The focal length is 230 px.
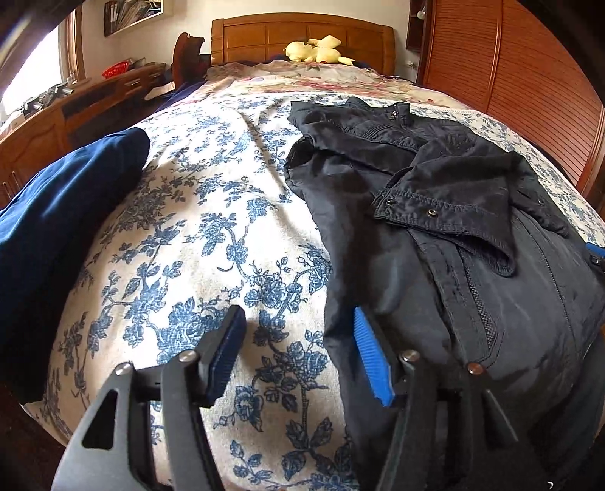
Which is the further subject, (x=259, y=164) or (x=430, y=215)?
(x=259, y=164)

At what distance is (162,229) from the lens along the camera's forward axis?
0.182 metres

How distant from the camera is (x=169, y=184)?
24.2 cm

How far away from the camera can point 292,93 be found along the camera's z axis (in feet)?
2.009

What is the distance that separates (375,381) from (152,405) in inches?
4.18

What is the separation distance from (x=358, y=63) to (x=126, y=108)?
1.566 m

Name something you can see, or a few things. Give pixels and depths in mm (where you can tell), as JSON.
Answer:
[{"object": "yellow plush toy", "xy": [317, 50]}, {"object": "wooden headboard", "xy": [256, 38]}, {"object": "black jacket", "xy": [435, 234], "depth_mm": 152}, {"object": "dark blue cloth", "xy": [64, 212]}, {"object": "bedspread", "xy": [212, 226], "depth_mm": 184}]

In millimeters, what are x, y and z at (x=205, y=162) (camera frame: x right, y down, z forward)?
(-128, -120, 280)

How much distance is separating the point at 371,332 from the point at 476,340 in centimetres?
7.6

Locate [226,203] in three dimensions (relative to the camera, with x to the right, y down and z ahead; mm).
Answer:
(-71, -46, 213)

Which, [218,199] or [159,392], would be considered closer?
[159,392]

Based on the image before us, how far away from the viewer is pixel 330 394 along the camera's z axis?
0.092 m

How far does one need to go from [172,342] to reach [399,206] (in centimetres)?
18.8

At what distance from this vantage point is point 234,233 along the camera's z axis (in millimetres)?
177

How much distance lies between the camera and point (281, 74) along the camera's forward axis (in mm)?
1073

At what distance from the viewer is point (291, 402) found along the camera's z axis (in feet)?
0.293

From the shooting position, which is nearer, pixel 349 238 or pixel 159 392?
pixel 159 392

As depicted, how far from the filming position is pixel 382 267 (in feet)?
0.444
